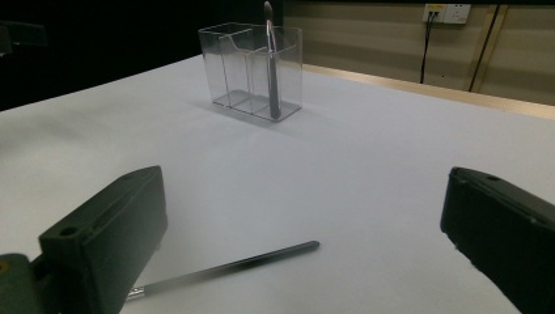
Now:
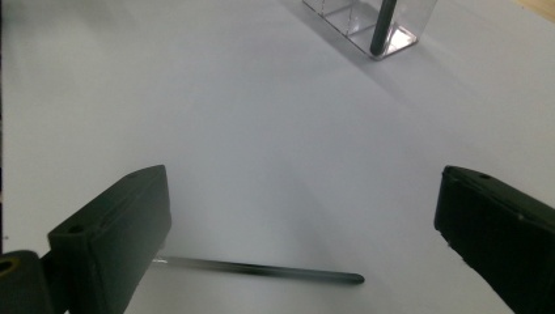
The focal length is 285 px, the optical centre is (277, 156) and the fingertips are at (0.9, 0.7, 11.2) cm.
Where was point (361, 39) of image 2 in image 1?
[263, 112]
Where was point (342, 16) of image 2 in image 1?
[245, 104]
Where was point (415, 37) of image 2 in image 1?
[299, 105]
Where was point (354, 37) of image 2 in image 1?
[257, 113]
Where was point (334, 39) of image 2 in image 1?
[244, 118]
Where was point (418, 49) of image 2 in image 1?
[303, 111]
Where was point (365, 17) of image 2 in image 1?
[262, 102]
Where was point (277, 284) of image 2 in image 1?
[258, 271]
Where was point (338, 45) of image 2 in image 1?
[247, 120]
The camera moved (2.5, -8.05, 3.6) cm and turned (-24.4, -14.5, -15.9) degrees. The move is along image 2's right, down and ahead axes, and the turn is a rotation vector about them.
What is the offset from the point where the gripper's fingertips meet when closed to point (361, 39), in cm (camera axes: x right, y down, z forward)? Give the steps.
In image 1: (263, 112)
Lens distortion: small
Corrected for the turn = (263, 112) rotated by (24.4, 14.5, 15.9) degrees = (375, -24)
Shift in y = -24 − 39 = -63 px
Pixels from centre = -24 − 156 = -180 px
Depth = (focal length × move down − pixels from centre × move ahead) / shift = (285 × (-8.05) − (-180) × 3.6) / (-63) = (-2294.25 − (-648)) / (-63) = -1646.25 / (-63) = 26.1 cm
Right of the camera = (x − centre x) × depth / focal length = (361 − 277) × 26.1 / 285 = 7.7 cm
Down from the camera = (y − centre y) × depth / focal length = (39 − 156) × 26.1 / 285 = -10.7 cm
Offset = (right, down, depth) − fingertips = (7.7, -10.7, 26.1) − (0.9, 0.7, 11.2) = (6.8, -11.4, 14.9) cm
If I closed now, would that point be between the fingertips? no
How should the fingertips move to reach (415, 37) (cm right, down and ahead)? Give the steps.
In image 1: (299, 105)
Lens distortion: small
Corrected for the turn = (299, 105) rotated by (24.4, 14.5, 15.9) degrees = (424, -25)
Shift in y = -25 − 37 = -62 px
Pixels from centre = -25 − 156 = -181 px
Depth = (focal length × move down − pixels from centre × move ahead) / shift = (285 × (-8.05) − (-181) × 3.6) / (-62) = (-2294.25 − (-651.6)) / (-62) = -1642.65 / (-62) = 26.5 cm
Right of the camera ≈ 13.0 cm
Down from the camera ≈ -11.2 cm
Offset = (right, down, depth) − fingertips = (13.0, -11.2, 26.5) − (0.9, 0.7, 11.2) = (12.1, -11.9, 15.3) cm
If I closed now, would that point be between the fingertips? no
